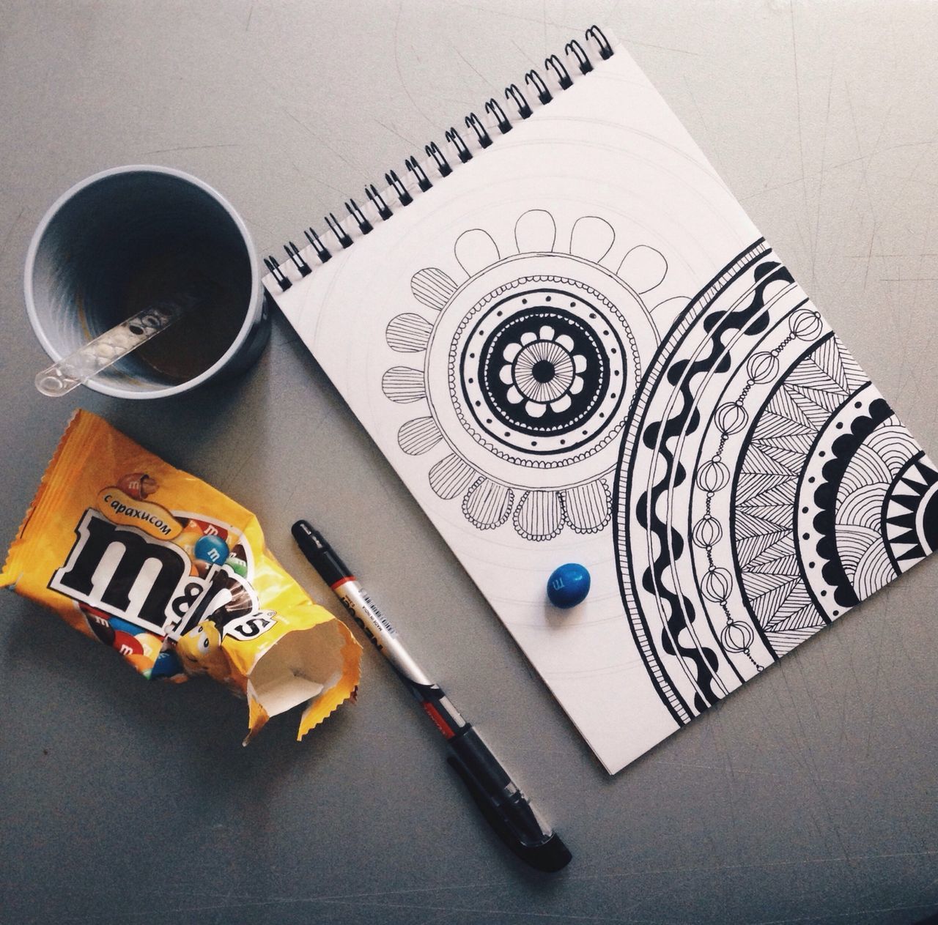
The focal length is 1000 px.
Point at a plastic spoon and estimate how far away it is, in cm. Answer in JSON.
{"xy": [109, 348], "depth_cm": 29.8}
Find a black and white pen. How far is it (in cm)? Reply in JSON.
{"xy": [445, 717], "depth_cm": 33.7}
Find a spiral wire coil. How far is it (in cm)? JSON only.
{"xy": [438, 160], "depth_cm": 33.9}
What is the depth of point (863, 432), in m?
0.339
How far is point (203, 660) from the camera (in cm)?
31.4
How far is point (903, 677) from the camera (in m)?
0.346
